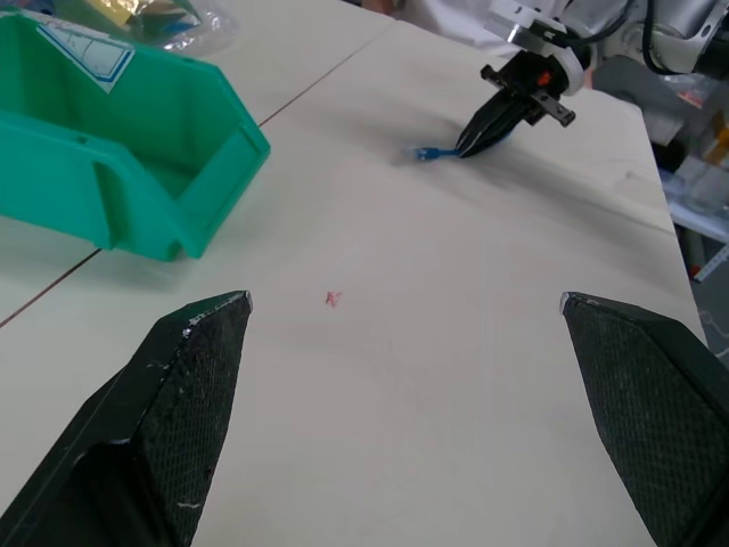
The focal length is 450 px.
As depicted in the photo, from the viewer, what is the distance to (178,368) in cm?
6.6

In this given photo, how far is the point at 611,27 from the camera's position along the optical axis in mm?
346

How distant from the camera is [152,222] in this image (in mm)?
237

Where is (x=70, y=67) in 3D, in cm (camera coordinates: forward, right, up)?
(29.1, -19.3, 13.6)

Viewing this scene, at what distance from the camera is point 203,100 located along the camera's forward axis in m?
0.294

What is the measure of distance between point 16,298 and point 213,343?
8.20 inches

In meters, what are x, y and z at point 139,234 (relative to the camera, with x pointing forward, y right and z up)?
(0.247, -0.124, 0.022)

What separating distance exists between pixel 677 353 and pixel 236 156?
0.271 meters

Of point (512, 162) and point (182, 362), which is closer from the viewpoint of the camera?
point (182, 362)

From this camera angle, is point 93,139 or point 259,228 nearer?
point 93,139

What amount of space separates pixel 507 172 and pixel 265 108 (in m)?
0.235

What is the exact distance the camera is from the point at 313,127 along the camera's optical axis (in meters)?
0.408

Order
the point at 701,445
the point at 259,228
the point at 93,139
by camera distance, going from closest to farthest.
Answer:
the point at 701,445
the point at 93,139
the point at 259,228

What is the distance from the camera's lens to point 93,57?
28.3cm

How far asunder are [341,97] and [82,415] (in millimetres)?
448

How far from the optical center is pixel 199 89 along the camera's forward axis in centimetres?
28.9

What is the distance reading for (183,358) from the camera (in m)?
0.068

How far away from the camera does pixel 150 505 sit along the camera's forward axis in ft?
0.195

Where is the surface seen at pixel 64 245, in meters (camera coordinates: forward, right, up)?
(0.253, -0.170, 0.017)

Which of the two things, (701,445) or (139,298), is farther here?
(139,298)

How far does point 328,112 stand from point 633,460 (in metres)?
0.412

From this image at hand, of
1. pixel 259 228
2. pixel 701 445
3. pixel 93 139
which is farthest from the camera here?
pixel 259 228

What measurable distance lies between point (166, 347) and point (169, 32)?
441 millimetres
